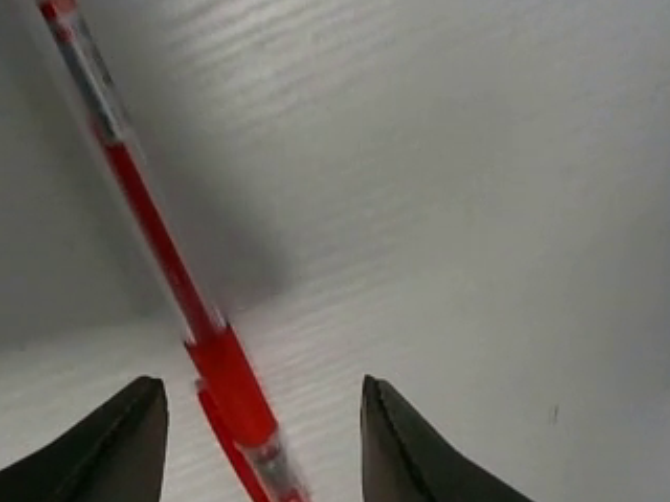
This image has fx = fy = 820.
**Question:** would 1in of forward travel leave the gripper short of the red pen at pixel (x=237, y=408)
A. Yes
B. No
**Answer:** B. No

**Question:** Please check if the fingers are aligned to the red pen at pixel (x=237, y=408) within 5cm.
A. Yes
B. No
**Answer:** A. Yes

